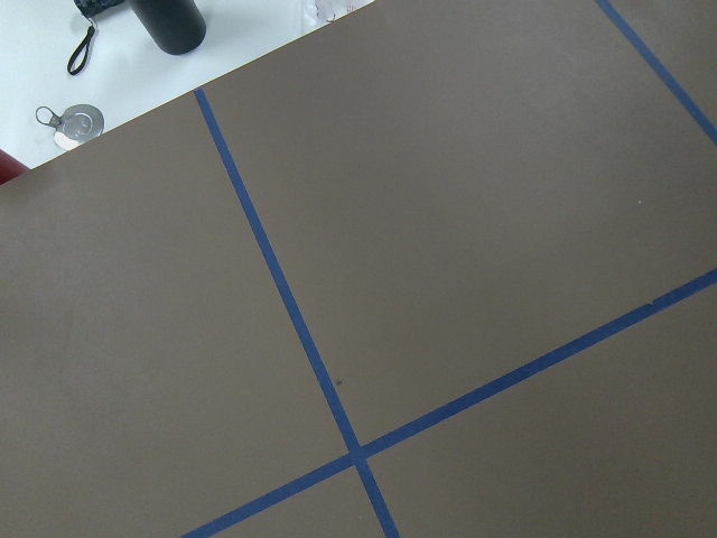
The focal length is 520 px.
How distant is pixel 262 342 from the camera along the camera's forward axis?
0.462m

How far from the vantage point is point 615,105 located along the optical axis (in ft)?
1.579

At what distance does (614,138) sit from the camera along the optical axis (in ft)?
1.549

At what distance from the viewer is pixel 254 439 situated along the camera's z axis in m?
0.438

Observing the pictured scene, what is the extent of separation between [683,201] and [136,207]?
50.7 centimetres

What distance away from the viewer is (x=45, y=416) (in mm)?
469

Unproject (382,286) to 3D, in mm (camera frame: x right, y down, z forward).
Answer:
(21, 13, 462)

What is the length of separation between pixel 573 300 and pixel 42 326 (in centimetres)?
48.6

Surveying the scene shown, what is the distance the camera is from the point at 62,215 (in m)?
0.527

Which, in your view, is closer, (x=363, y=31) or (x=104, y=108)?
(x=363, y=31)

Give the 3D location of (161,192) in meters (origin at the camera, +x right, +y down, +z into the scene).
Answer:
(-0.196, -0.079, 0.519)

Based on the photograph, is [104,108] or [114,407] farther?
[104,108]

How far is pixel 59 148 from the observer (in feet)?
2.213

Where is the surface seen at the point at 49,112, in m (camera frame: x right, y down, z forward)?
(-0.413, -0.212, 0.693)

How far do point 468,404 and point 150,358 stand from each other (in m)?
0.284

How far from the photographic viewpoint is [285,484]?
1.395ft

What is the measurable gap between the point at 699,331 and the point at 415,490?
261 mm

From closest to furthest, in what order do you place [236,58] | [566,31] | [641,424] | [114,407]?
1. [641,424]
2. [114,407]
3. [566,31]
4. [236,58]

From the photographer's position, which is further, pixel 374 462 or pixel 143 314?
pixel 143 314

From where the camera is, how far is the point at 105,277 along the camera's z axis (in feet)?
1.643

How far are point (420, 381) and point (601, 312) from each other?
160 mm

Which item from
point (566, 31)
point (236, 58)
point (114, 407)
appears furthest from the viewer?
point (236, 58)

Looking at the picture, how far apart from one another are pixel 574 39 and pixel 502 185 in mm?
171
